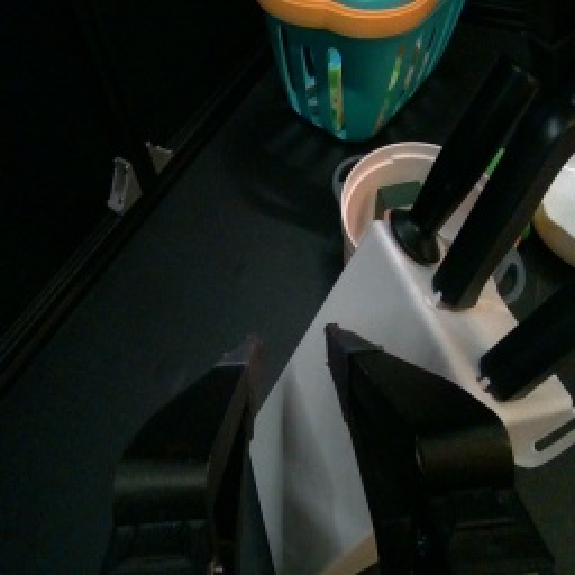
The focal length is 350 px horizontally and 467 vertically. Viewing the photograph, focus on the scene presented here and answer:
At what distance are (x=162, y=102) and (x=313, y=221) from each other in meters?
0.18

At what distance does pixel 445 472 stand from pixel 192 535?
2.03 inches

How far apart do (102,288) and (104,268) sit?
0.62 inches

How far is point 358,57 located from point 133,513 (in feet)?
1.02

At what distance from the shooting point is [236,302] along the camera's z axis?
30.3cm

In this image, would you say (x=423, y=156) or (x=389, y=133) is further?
(x=389, y=133)

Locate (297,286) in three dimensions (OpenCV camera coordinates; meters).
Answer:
(0.008, -0.003, 0.306)

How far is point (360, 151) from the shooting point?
0.38m

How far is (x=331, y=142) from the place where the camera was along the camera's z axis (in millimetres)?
390

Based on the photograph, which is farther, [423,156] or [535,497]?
[423,156]

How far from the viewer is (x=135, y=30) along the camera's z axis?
0.32 metres

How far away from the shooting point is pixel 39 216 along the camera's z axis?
11.24 inches

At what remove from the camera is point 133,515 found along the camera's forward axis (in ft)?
0.22

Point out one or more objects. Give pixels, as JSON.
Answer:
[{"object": "block", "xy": [371, 338]}]

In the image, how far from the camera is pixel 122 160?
0.33m

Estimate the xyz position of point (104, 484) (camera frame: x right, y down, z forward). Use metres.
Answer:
(-0.128, 0.101, 0.243)

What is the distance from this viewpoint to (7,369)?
279mm

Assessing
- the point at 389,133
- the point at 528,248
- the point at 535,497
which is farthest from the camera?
the point at 389,133
